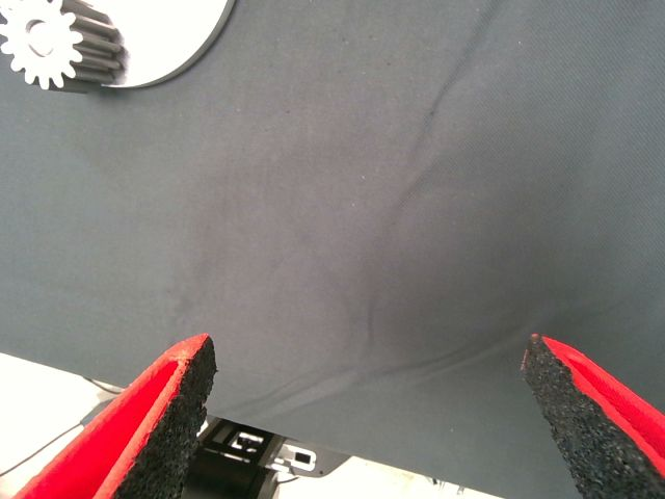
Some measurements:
What's the distance from my viewpoint to the point at pixel (47, 42)? [centimetres] Digits only.
17.4

For this image, determine the depth of the spot at (161, 36). [centimetres] Digits only.
19.1

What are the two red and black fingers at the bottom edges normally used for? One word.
Gripping

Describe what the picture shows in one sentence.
A gripper with red and black fingers is over a dark grey cloth, with a white toothed gear and a round white-topped part at the top left and some black hardware below the cloth's edge.

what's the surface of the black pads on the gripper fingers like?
rough and grainy

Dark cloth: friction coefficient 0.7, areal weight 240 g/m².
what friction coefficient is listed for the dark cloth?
0.7

